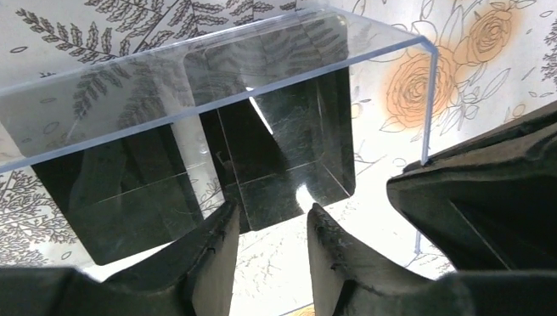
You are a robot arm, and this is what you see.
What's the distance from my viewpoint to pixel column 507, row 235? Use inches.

3 inches

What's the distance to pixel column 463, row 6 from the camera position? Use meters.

0.17 meters

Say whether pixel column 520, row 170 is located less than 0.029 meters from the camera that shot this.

no

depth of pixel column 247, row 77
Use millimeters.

102 millimeters

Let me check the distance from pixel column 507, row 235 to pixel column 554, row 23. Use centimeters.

16 centimeters

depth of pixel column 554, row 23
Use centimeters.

19 centimeters

